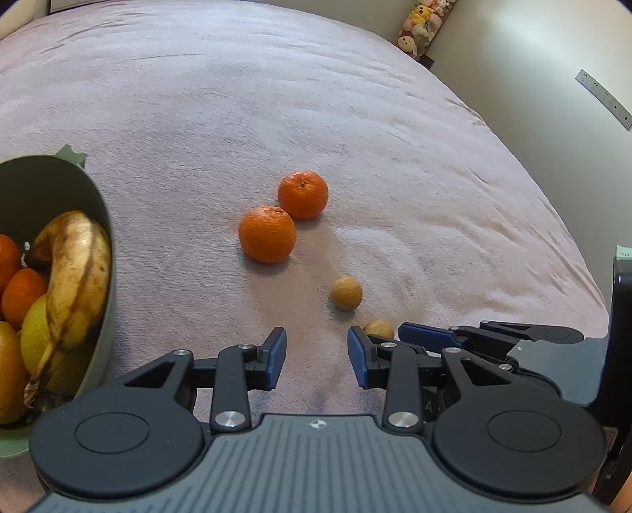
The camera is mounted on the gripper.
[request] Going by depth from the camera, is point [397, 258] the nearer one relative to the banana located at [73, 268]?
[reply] No.
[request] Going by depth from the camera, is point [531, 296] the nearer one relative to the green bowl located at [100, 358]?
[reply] No.
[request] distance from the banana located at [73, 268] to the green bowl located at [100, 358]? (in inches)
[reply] 2 inches.
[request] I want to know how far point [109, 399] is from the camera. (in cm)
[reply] 6 centimetres.
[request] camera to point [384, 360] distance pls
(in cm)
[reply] 11 centimetres.
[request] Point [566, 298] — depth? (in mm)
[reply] 395 millimetres.
